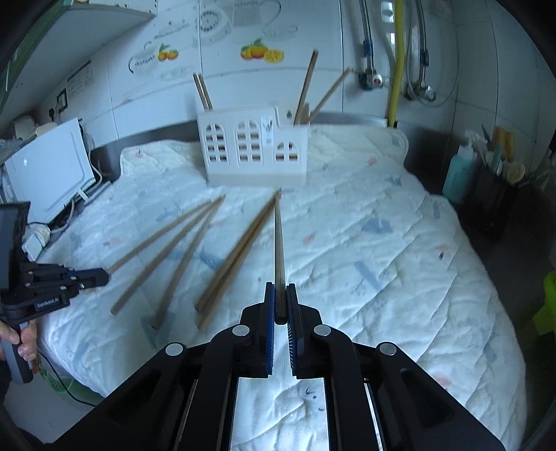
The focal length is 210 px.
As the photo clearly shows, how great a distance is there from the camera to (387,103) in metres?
0.390

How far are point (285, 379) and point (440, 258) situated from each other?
0.227m

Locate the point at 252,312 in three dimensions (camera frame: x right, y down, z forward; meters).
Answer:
(-0.011, 0.035, 0.092)

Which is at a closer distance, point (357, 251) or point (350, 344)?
point (350, 344)

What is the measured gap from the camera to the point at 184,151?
47.5 centimetres

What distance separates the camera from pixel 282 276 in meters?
0.139

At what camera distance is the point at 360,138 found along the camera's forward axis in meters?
0.426

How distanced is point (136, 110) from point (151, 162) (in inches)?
6.89

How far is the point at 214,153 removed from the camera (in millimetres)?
350

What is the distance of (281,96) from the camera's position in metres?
0.419

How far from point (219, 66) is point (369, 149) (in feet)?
1.346

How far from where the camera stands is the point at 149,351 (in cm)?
14.4

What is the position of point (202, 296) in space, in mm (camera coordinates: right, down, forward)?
(-72, 59, 193)

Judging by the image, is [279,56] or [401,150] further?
[401,150]

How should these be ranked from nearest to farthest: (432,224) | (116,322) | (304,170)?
(116,322), (432,224), (304,170)

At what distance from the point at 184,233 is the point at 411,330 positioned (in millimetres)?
288

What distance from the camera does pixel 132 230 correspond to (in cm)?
28.4

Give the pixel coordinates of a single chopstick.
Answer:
(279,243)
